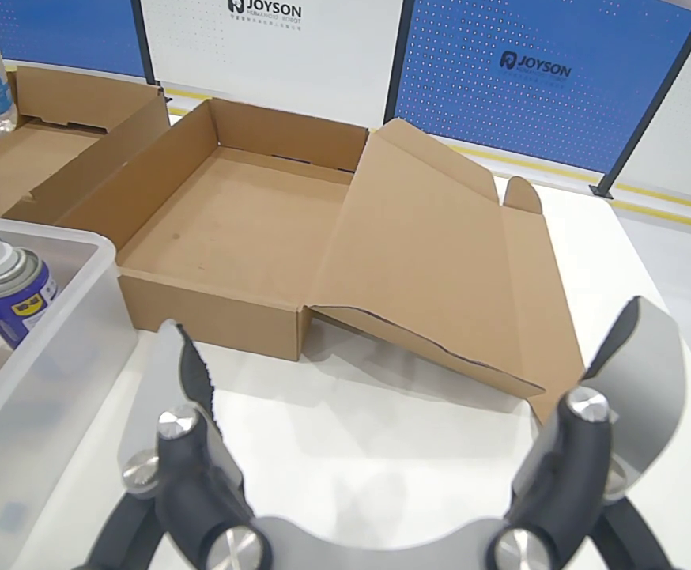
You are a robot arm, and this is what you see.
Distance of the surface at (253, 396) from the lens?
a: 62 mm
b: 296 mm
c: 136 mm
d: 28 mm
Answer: b
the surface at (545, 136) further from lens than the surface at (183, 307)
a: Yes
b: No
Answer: a
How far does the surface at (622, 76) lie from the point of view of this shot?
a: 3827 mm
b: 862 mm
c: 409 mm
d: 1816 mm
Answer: d
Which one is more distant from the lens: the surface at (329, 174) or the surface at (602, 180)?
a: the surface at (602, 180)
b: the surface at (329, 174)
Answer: a
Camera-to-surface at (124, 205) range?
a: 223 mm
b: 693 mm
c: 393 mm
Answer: c
